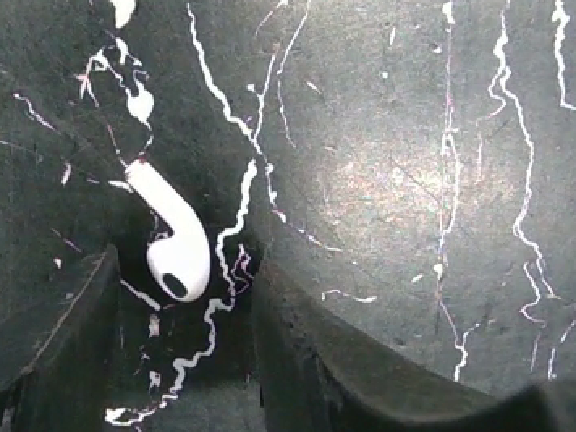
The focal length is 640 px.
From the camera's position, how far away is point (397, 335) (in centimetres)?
16.3

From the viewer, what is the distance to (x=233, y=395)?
16.3 cm

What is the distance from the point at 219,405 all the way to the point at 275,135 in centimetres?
7.1

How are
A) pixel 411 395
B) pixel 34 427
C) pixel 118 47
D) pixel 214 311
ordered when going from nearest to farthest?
pixel 411 395 → pixel 34 427 → pixel 118 47 → pixel 214 311

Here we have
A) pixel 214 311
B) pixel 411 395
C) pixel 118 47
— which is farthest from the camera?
pixel 214 311

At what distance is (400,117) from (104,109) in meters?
0.066

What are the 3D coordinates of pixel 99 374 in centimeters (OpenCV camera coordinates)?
(-3.5, 2.9, 11.4)

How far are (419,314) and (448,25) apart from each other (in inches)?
2.69

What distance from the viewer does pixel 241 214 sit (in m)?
0.148

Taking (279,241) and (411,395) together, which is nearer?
(411,395)

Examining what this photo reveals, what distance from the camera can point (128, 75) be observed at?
0.134 metres

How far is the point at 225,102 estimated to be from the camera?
13.9 centimetres

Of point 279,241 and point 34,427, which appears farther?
point 279,241

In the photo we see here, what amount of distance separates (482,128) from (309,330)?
0.246ft

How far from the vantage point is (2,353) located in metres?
0.081

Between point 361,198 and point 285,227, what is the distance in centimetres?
1.9

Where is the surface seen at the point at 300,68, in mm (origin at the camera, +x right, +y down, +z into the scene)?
(2, -32, 139)

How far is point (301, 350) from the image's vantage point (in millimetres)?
90

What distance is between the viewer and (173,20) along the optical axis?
0.433 ft

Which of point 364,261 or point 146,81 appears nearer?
point 146,81

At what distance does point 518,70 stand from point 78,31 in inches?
3.78

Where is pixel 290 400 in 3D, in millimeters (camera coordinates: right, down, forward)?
(0, 25, 88)

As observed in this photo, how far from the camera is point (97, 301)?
11.0 centimetres
